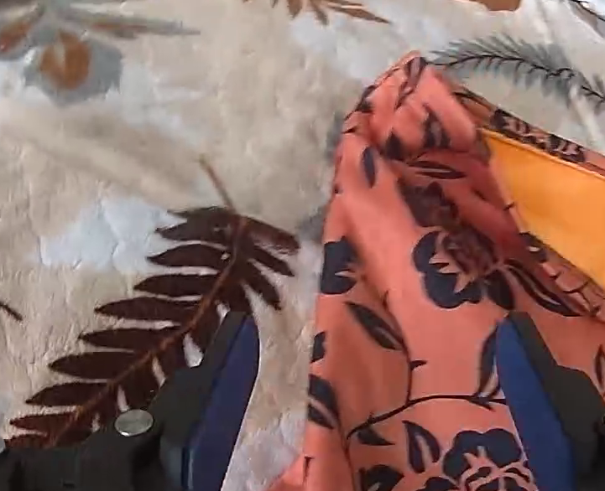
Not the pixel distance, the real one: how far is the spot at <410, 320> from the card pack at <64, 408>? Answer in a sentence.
This image doesn't seem to have a card pack in it.

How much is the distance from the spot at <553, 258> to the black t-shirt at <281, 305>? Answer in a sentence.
This image doesn't seem to have a black t-shirt in it.

